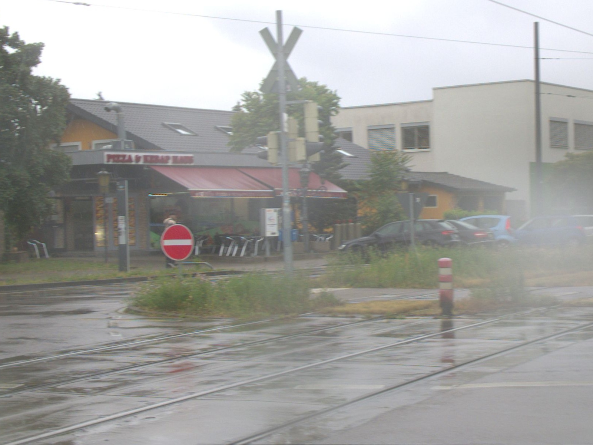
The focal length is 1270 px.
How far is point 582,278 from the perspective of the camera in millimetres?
26633

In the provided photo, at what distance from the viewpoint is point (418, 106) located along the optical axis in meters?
79.5

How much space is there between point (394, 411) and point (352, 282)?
1598cm

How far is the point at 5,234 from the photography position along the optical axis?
147 feet

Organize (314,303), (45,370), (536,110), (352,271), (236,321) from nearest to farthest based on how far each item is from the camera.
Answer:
(45,370), (236,321), (314,303), (352,271), (536,110)

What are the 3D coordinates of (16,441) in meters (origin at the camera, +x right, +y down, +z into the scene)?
(-1.95, 1.51, 8.81)

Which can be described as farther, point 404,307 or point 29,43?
point 29,43

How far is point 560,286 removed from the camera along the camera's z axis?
81.2 ft

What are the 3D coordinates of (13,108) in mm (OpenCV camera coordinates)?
(-8460, -3394, 38006)

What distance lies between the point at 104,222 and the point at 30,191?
18414mm

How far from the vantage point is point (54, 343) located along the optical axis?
1536 centimetres

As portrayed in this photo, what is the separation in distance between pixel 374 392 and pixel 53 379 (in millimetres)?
3277

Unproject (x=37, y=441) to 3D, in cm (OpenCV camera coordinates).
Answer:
(-177, 149, 869)

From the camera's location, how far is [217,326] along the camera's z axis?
2108 centimetres

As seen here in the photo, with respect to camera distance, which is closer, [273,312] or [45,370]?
[45,370]

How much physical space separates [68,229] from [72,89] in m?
9.85

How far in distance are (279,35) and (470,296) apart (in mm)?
5960

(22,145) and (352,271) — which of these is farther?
(22,145)

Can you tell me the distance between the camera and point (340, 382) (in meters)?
11.2

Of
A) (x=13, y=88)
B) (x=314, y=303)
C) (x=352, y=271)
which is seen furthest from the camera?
(x=13, y=88)

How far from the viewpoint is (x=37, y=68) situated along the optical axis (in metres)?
38.5

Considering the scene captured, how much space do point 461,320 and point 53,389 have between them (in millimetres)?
7875

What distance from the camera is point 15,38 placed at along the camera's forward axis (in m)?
39.5
